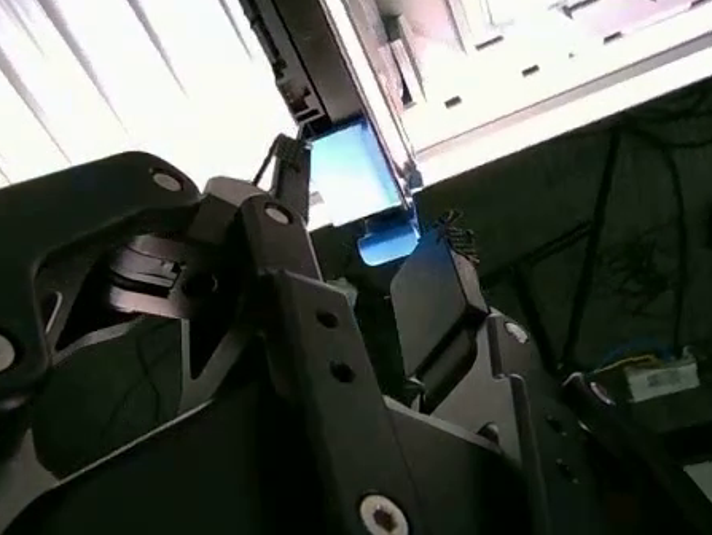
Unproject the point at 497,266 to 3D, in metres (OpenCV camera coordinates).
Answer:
(0.290, -0.002, 1.310)

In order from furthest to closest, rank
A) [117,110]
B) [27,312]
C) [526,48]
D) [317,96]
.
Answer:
[117,110], [526,48], [317,96], [27,312]

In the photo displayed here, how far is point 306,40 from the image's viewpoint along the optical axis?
15.3 centimetres

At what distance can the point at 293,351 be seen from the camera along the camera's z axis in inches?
3.21

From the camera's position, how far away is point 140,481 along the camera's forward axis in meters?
0.063

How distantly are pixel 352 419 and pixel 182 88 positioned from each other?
27.7cm

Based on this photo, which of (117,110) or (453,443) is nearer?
(453,443)

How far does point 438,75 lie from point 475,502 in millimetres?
257

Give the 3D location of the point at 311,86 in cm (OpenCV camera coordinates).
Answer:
(-1.1, -4.6, 16.0)

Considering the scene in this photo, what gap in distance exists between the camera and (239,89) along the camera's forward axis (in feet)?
1.032

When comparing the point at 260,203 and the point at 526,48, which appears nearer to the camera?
the point at 260,203

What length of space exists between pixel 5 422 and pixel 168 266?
4.6 centimetres

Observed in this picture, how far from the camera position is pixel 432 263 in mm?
145

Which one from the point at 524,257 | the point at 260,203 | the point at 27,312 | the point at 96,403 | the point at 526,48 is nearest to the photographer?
the point at 27,312

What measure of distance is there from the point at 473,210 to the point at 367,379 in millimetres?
1189

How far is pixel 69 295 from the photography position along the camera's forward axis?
0.286ft

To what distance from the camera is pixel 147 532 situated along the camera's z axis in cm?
5.9

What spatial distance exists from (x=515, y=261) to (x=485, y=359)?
1.222 metres

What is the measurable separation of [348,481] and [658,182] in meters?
1.301

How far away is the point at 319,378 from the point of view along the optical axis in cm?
7.8

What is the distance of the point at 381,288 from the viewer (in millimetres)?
1340

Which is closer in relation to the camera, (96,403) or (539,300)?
(539,300)

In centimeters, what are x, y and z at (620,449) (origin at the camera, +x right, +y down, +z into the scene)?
(4.5, 3.1, 10.9)
